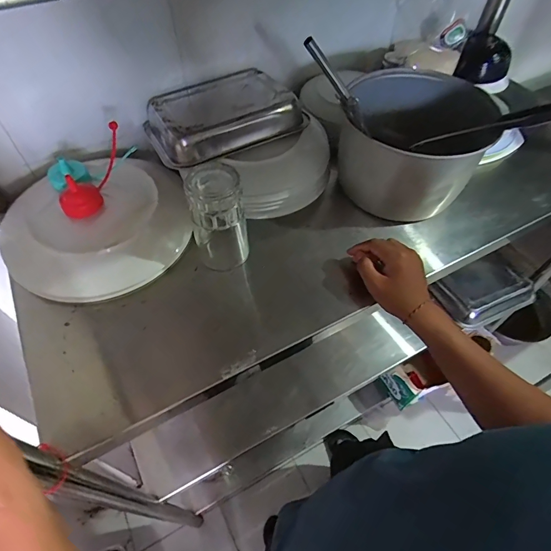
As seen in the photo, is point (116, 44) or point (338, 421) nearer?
point (116, 44)

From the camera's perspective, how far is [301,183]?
24.51 inches

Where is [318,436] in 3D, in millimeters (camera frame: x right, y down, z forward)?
(155, 582, 1359)

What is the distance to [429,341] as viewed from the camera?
1.664 feet

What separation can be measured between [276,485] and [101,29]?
1394 millimetres

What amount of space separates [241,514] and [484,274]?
1.08 metres

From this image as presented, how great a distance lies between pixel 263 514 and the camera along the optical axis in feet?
4.29

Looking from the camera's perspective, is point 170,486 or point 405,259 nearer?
point 405,259

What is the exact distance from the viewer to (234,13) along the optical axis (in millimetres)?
605

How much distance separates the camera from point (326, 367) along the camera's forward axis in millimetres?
1005

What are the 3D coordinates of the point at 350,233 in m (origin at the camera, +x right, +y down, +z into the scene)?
(0.125, -0.071, 0.632)

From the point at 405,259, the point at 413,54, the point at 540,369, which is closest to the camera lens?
the point at 405,259

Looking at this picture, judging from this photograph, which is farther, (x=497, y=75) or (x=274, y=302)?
(x=497, y=75)

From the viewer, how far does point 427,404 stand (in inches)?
57.91

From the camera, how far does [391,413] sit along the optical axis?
148.1 centimetres

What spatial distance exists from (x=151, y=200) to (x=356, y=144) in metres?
0.33

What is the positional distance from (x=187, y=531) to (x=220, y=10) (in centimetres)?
148.8

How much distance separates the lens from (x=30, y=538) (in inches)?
10.39

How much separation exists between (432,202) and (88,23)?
0.61m

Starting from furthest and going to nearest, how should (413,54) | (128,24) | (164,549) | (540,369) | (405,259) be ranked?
(540,369), (164,549), (413,54), (128,24), (405,259)

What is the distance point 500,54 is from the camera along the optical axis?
2.644ft

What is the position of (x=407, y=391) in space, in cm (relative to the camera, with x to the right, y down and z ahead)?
(42.5, 37.2, 121.0)

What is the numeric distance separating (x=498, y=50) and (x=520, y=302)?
0.60 m
